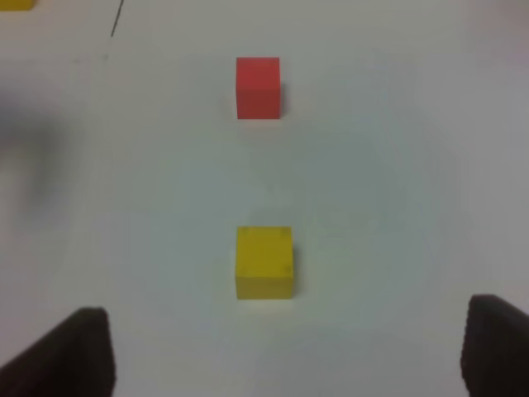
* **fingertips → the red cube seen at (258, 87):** 0.343 m
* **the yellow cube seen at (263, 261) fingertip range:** 0.227 m
